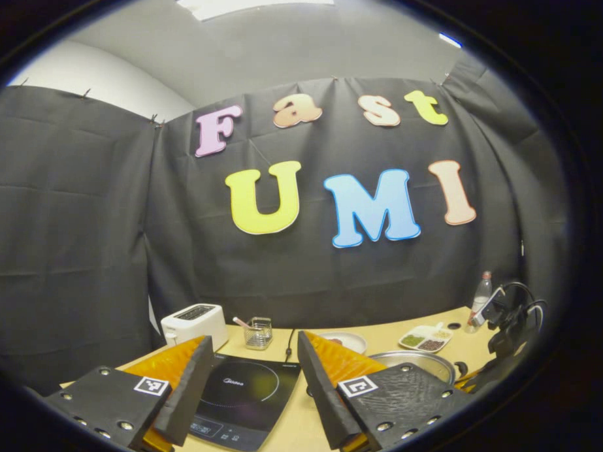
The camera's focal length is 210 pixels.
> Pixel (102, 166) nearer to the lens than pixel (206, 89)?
Yes.
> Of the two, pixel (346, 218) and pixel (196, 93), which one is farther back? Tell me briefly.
I think pixel (196, 93).
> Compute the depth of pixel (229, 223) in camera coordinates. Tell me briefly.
Roughly 0.880 m from the viewpoint.
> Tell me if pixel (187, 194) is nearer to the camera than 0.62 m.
No.
